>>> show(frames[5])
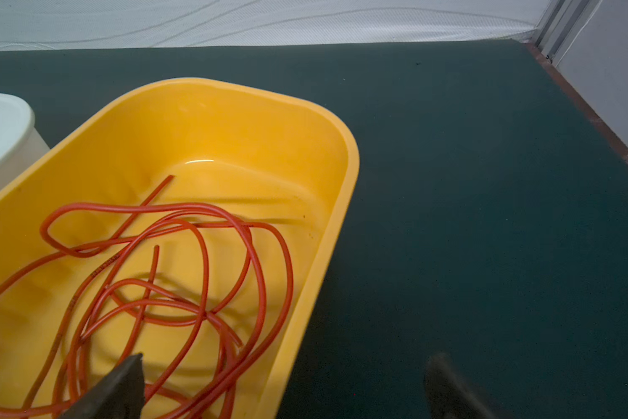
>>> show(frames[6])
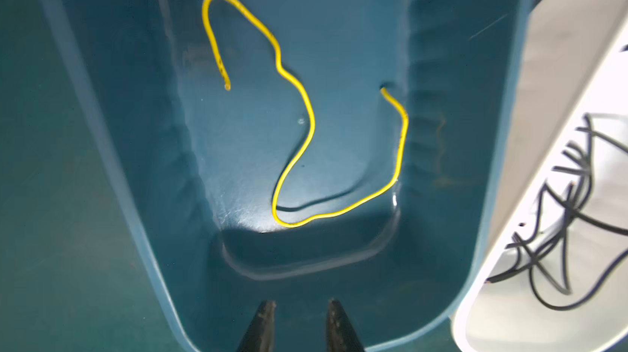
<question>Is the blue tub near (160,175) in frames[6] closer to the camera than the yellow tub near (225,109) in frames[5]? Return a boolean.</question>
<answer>true</answer>
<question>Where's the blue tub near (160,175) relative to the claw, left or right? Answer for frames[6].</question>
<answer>left</answer>
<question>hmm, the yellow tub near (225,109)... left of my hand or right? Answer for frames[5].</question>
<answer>left</answer>
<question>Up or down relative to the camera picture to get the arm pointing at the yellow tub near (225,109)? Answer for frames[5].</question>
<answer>up</answer>
